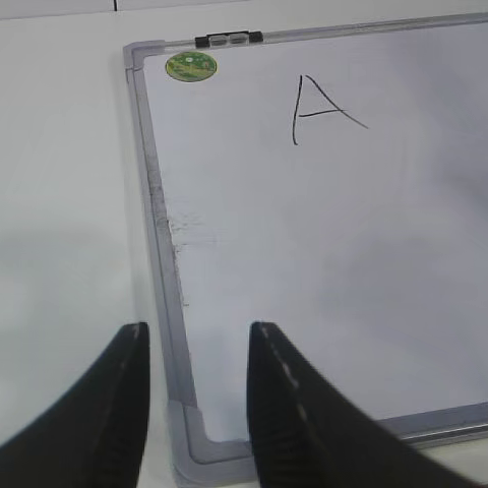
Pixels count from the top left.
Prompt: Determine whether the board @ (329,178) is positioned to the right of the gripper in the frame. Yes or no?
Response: yes

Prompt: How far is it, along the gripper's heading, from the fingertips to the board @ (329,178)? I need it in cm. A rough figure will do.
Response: The remaining forward travel before the fingers are even with the board @ (329,178) is 32 cm.

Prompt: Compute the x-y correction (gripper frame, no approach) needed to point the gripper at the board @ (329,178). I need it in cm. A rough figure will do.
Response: The in-plane displacement from the gripper axis to the board @ (329,178) amounts to 12 cm to the right and 4 cm down.

